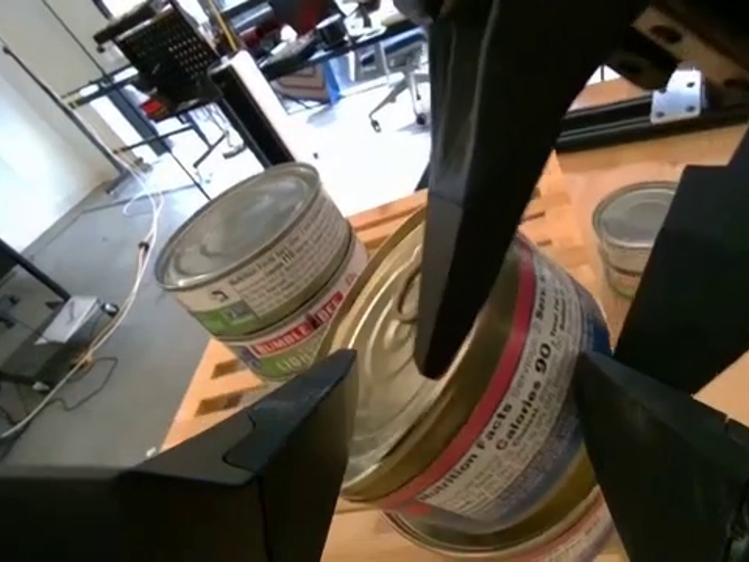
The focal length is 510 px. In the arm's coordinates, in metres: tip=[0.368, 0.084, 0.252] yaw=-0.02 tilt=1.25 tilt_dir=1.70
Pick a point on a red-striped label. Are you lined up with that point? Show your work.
Red-striped label: pixel (512, 389)
Going straight down, the gripper lands at: (469, 374)
Offset right in the picture ≈ 0.009 m
Offset up in the picture ≈ -0.008 m
Picture right, in the arm's axes = (cos(yaw), sin(yaw)) = (cos(-0.02), sin(-0.02)) = (1.000, -0.020)
Picture up, in the arm's axes = (-sin(yaw), cos(yaw)) = (0.020, 1.000)
Move = offset right · picture right + offset up · picture up = 0.009 · (1.000, -0.020) + (-0.008) · (0.020, 1.000) = (0.009, -0.008) m
New position = tip + move = (0.368, 0.084) + (0.009, -0.008) = (0.377, 0.076) m
Length of the move = √(0.009² + (-0.008)²) = 0.012 m
Lined up (within 0.02 m)? 0.012 < 0.02, so yes
